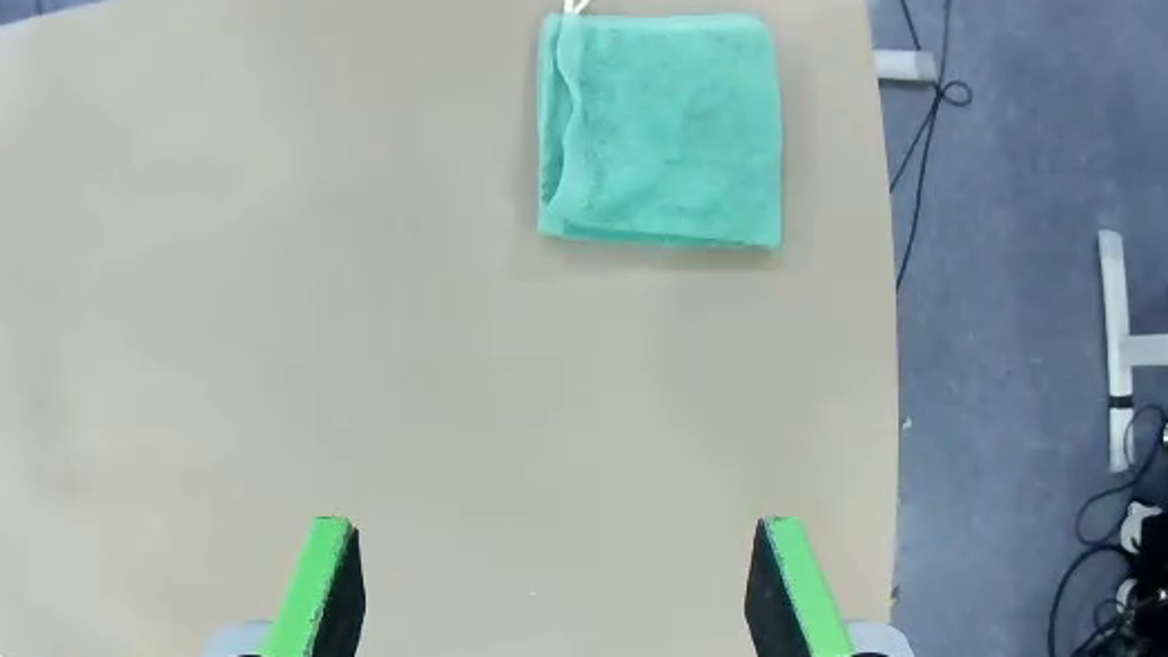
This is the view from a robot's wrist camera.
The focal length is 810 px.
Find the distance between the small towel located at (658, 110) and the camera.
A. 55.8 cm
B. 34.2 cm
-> A.
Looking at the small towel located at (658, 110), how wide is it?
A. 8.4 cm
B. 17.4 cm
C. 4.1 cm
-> B.
